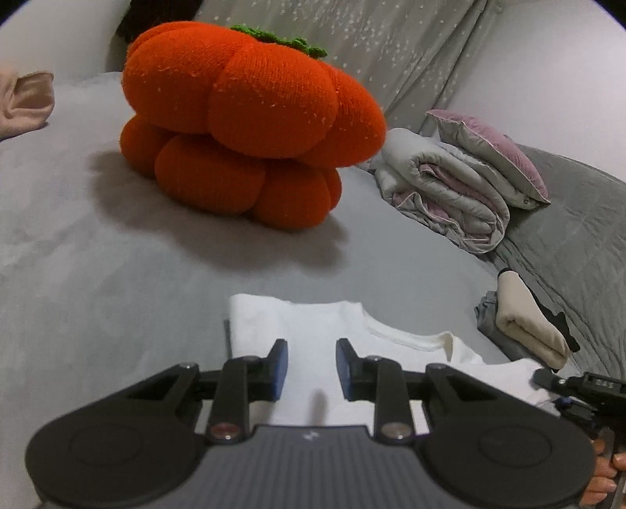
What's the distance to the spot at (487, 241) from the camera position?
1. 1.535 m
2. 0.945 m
2. 0.945 m
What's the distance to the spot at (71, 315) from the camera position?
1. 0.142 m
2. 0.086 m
1. 0.142 m
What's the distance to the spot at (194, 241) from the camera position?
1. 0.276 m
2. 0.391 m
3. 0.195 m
1. 0.276 m
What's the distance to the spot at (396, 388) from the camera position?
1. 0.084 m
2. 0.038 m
1. 0.084 m
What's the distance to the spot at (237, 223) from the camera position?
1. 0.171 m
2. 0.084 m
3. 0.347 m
3. 0.347 m
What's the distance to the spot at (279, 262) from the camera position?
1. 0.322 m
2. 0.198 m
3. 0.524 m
1. 0.322 m
